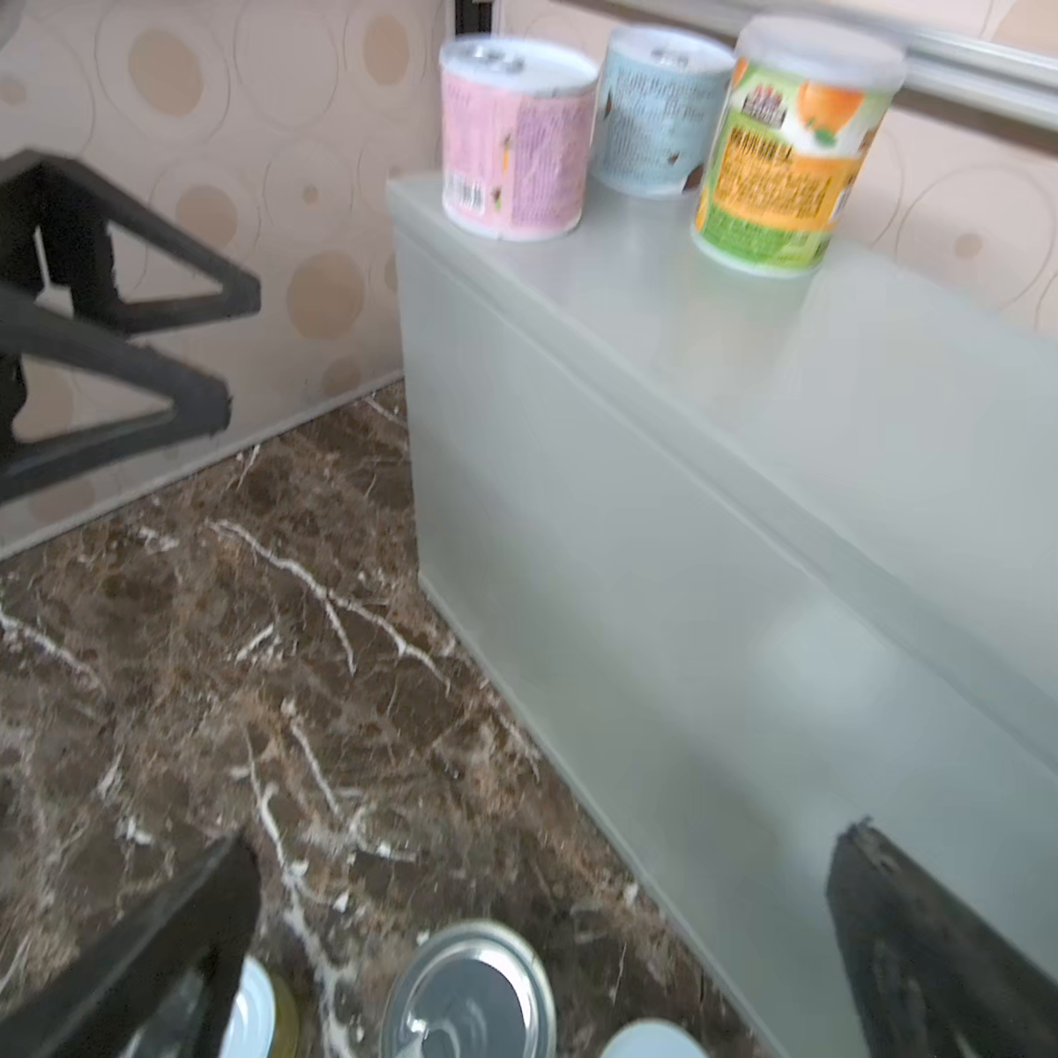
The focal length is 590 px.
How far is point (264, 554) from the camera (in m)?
0.589
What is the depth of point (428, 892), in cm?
41.9
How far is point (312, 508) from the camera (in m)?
0.634
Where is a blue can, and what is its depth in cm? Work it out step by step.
Pixel: (471, 990)
Edge pixels: (392, 988), (550, 988)
Span in pixels = 550 - 392 = 158 px
True span: about 7.9 cm
Distance from the camera = focal length * true span / span in pixels = 590 * 7.9 / 158 = 29.5 cm
